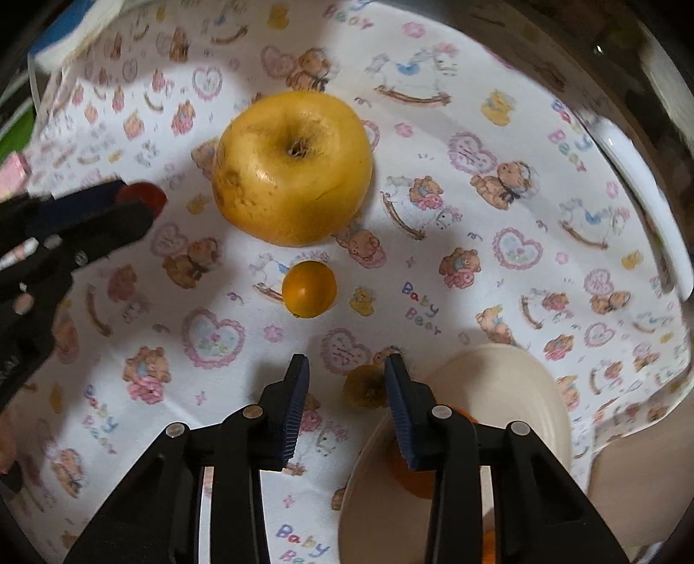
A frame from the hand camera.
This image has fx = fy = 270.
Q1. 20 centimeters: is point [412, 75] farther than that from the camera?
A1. no

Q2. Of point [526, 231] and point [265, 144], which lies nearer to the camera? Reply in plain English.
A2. Weighing point [526, 231] against point [265, 144] for camera distance, the nearer is point [265, 144].

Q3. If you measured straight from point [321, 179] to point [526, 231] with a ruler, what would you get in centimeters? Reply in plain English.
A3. The real-world distance between point [321, 179] and point [526, 231] is approximately 13.0 centimeters.

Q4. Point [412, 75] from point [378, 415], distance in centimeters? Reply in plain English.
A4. The vector from point [412, 75] to point [378, 415] has a length of 18.4 centimeters.

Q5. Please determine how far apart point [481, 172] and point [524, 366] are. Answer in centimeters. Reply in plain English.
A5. Point [481, 172] and point [524, 366] are 13.0 centimeters apart.

